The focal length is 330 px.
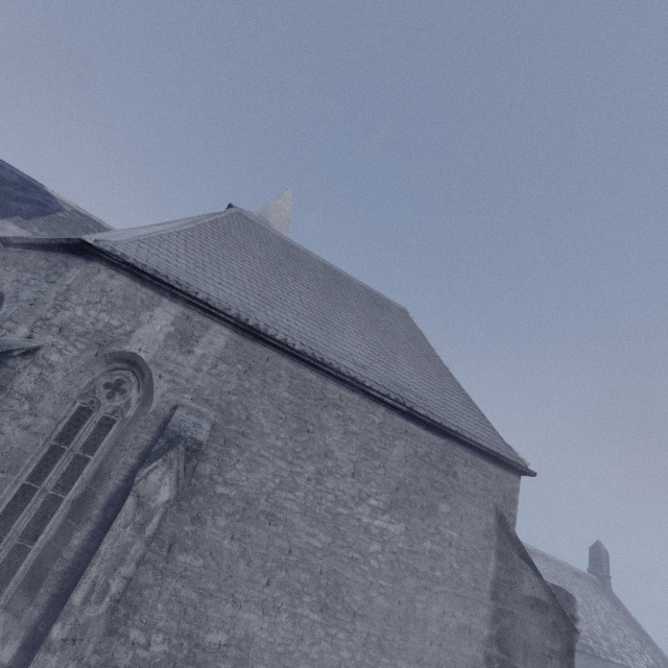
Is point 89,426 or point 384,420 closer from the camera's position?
point 89,426

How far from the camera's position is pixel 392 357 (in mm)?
8695

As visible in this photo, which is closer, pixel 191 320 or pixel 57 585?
pixel 57 585

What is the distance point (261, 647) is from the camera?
197 inches

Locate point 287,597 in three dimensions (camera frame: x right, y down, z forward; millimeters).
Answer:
(-740, 4201, 5324)

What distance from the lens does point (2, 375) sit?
4.66 metres

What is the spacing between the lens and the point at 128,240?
6.52 m

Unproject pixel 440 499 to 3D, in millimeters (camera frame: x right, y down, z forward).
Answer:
(2195, 3394, 6852)

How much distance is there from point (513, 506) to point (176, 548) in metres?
6.84

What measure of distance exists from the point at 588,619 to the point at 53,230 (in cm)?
4628

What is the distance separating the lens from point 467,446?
24.3 ft

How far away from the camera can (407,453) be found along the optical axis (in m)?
6.88

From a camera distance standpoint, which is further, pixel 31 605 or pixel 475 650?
pixel 475 650

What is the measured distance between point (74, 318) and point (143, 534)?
3552mm

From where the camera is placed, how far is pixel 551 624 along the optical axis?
615 cm

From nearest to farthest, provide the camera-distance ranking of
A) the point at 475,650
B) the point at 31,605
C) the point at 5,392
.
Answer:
the point at 31,605, the point at 5,392, the point at 475,650

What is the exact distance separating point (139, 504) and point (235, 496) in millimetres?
1735

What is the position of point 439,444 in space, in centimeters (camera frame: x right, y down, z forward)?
(230, 239, 724)

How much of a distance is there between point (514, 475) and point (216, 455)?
6618 millimetres

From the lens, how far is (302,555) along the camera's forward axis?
5.58 metres

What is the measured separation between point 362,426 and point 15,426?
18.0ft

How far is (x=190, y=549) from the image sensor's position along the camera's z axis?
5043 millimetres

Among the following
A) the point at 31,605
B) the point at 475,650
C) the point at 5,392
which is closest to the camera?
the point at 31,605
